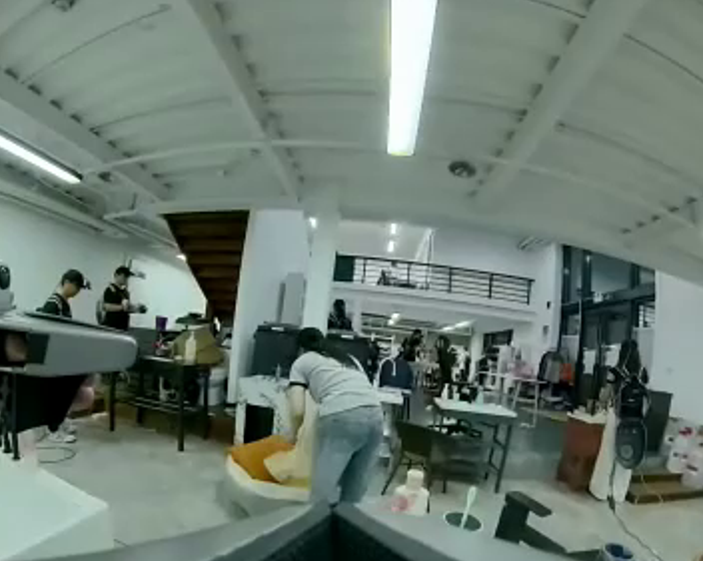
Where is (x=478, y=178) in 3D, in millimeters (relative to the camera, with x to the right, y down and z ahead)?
(1208, -1009, 2853)

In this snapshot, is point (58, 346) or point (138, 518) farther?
point (138, 518)

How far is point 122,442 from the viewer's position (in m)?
2.187

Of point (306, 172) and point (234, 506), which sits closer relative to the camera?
point (234, 506)

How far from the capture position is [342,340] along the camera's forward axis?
317.2 cm

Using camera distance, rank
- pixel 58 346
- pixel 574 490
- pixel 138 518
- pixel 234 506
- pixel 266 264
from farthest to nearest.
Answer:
pixel 266 264
pixel 574 490
pixel 234 506
pixel 138 518
pixel 58 346

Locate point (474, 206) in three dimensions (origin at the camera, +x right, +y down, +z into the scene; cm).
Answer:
(129.3, -81.3, 317.1)

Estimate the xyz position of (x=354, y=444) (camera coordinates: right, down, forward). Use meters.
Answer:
(0.020, 0.717, 1.195)

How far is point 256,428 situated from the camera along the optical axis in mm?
2400

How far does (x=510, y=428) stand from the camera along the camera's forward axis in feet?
7.624

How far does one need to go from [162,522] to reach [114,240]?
15.557 ft

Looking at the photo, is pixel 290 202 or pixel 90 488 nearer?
pixel 90 488

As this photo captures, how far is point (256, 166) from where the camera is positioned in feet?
10.088

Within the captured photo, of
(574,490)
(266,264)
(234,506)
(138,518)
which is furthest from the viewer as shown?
(266,264)

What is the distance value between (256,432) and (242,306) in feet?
4.759

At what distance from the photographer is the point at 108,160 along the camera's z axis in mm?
2517

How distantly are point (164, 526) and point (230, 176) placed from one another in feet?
10.937

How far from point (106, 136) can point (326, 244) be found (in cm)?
243.8

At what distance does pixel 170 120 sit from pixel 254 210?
4.558ft

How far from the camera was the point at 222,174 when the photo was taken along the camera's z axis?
3.214 m

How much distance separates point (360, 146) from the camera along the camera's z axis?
2471 mm

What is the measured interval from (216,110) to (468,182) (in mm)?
2339

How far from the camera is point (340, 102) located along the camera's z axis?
7.077 feet
